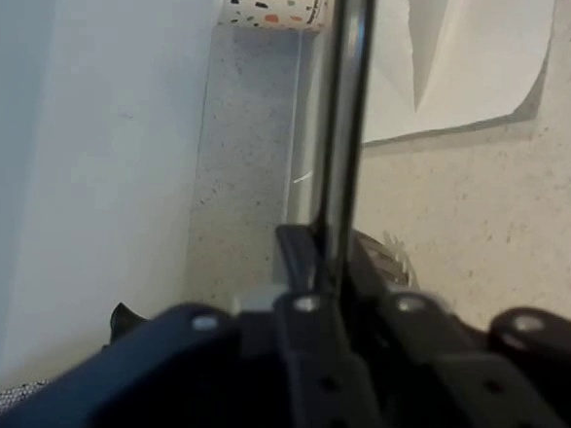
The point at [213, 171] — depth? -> 78.8 cm
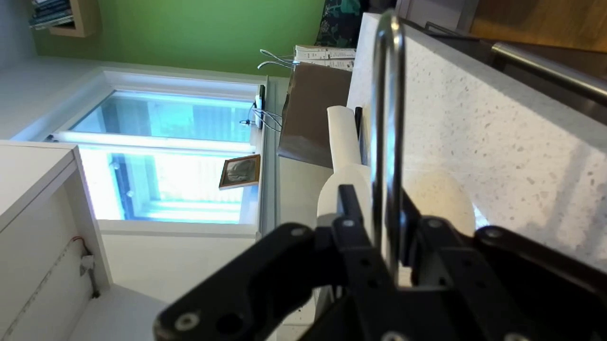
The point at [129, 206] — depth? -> 160.7 cm
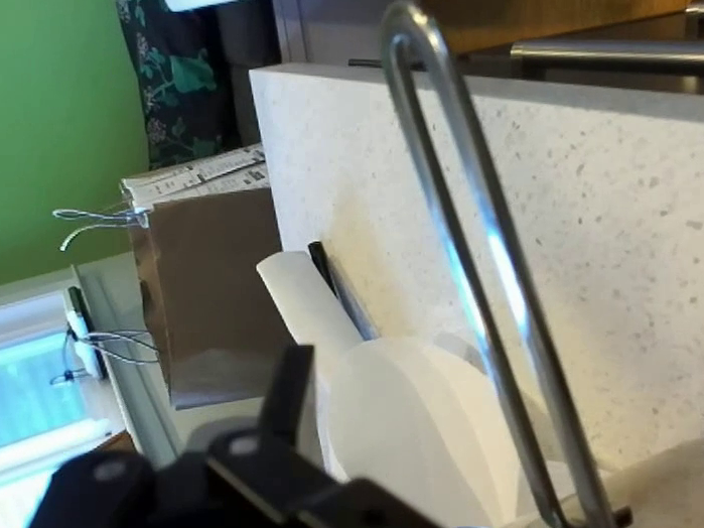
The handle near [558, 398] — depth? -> 16.1 cm
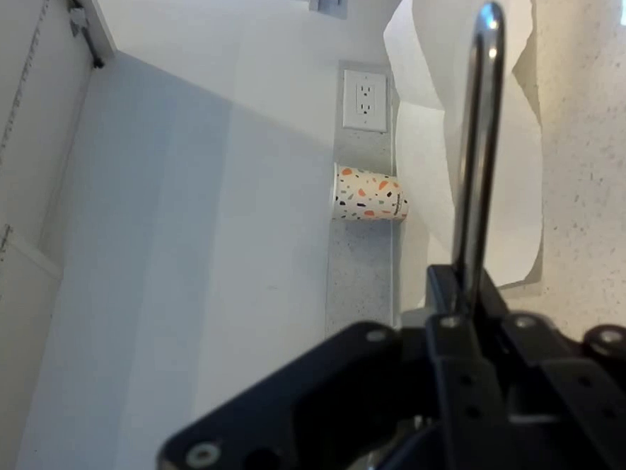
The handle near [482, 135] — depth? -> 12.9 cm
